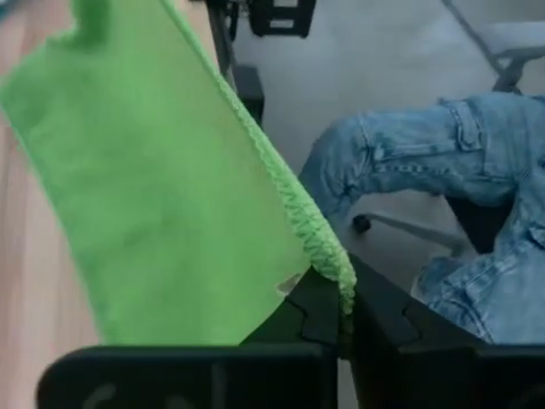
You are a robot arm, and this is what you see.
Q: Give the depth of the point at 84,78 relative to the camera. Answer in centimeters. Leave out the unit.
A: 33.3
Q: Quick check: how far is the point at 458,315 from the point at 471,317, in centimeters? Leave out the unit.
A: 1.8
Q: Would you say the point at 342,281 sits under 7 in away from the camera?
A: yes
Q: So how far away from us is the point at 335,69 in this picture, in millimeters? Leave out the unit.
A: 1739
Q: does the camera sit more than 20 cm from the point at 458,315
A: yes
